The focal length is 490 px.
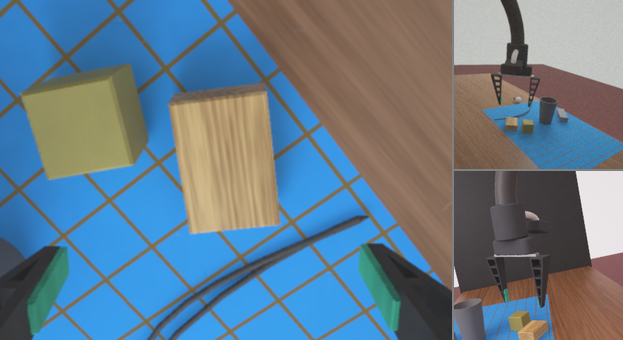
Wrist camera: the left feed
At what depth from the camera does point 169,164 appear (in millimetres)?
225

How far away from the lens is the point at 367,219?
0.23 meters

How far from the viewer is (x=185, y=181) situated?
0.672 feet

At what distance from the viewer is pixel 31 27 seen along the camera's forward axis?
0.20m

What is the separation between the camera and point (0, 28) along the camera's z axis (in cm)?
20.5

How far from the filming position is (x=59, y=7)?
7.95 inches

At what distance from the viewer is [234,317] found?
252 millimetres

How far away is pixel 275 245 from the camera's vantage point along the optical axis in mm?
238

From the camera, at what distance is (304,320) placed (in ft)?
0.83
